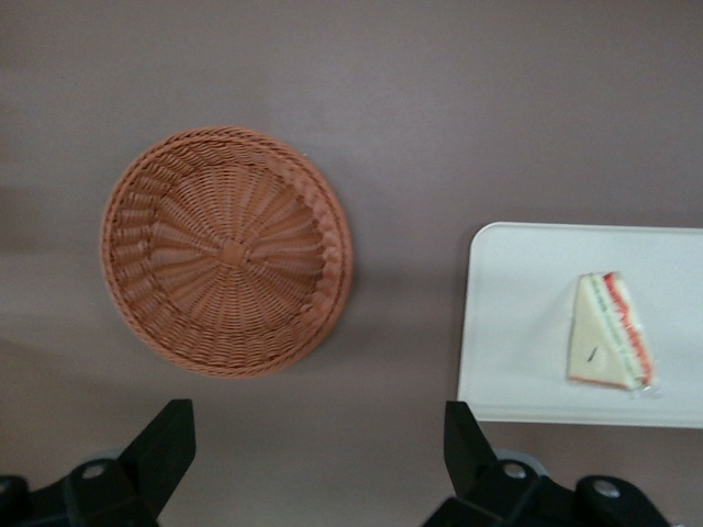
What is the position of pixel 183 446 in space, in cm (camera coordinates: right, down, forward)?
(-5.7, 6.0, 14.2)

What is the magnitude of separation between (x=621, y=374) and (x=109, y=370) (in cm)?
68.9

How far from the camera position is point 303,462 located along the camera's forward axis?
0.597 m

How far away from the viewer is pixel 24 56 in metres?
0.504

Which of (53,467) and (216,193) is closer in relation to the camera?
(216,193)

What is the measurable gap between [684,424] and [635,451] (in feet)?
0.241

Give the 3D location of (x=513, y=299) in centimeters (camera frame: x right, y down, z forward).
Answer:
(20.4, 3.8, 54.6)

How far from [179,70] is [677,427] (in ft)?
2.598

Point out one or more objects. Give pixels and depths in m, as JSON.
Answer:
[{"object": "sandwich", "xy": [609, 347], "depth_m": 0.556}, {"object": "round reddish-brown basket", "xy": [225, 251], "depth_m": 0.529}, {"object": "cream tray", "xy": [515, 331], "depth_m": 0.553}]

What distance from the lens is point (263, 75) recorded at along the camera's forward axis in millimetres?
502

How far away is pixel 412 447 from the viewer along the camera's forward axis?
59.0 centimetres

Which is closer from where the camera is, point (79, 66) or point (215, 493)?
point (79, 66)

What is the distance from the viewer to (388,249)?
53.8 centimetres

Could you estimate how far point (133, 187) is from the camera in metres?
0.483

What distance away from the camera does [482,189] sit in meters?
0.523

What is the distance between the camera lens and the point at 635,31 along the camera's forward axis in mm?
487

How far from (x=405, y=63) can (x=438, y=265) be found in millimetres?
245
